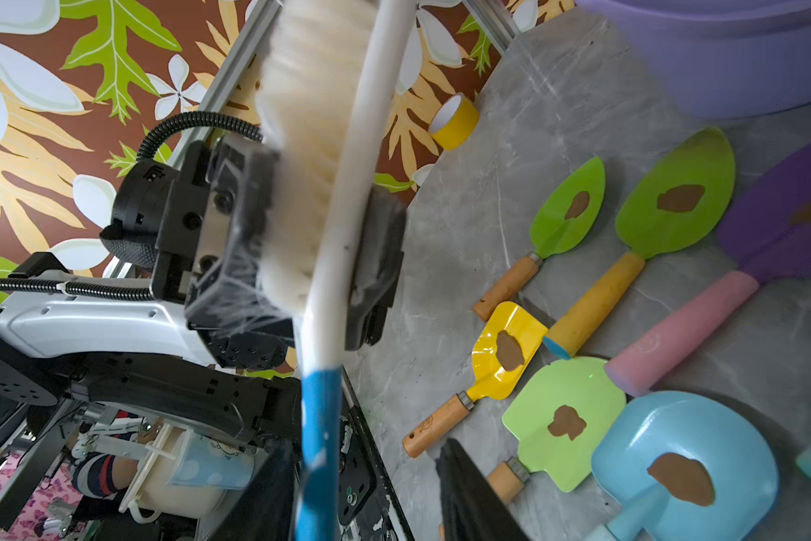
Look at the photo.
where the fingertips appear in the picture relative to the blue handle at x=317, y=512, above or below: above
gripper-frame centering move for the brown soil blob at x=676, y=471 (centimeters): 19.6 right; 10.2 down
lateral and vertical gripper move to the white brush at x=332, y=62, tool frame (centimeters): 0.8 left; 9.7 up
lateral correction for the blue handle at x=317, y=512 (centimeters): 1.1 left
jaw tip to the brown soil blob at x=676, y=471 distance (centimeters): 23.0
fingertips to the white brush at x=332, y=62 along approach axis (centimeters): 2.4
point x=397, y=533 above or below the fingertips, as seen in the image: below
